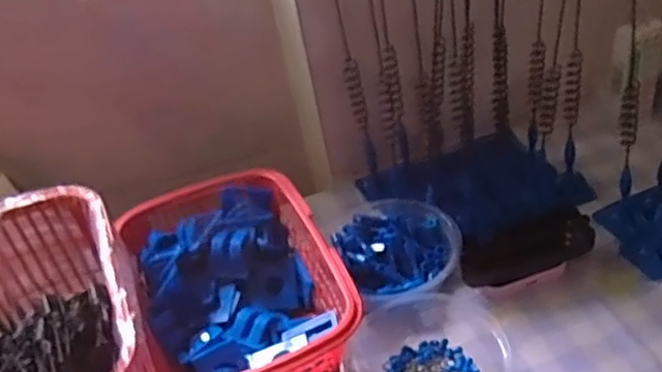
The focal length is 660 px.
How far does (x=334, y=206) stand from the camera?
65.4cm

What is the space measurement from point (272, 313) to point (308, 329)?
3.6 cm

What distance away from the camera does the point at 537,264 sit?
52.4cm

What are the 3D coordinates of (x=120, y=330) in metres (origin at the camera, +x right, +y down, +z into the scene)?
(-0.124, 0.089, 0.412)

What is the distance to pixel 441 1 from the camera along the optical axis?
22.68 inches

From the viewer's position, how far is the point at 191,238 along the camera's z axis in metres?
0.550

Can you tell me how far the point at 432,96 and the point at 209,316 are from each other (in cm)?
26.9

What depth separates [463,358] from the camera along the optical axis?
1.527 feet

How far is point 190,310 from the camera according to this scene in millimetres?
507

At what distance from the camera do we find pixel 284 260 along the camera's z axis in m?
0.559

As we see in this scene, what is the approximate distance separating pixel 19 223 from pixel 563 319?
0.423 m

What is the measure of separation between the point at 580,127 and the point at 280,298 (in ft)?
1.172

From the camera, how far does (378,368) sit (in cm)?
47.9

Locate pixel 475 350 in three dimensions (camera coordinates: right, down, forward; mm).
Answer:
(110, 125, 480)

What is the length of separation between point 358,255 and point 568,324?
17.4cm

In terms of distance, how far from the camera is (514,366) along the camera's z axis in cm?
45.9

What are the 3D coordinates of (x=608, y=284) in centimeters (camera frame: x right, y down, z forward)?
(22.4, 7.9, 50.5)
